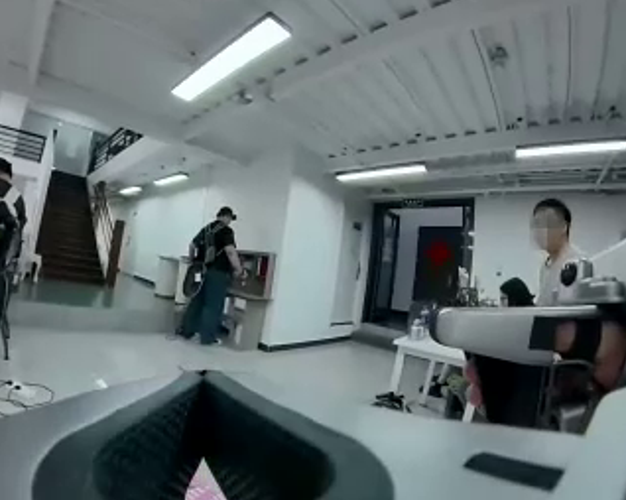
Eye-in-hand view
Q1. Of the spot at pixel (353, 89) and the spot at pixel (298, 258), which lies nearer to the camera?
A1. spot at pixel (353, 89)

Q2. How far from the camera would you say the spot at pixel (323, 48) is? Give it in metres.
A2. 2.17

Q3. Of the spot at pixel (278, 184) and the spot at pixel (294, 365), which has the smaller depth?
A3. spot at pixel (294, 365)

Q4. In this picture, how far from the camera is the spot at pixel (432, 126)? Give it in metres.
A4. 3.42

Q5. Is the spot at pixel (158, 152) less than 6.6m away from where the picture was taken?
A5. yes

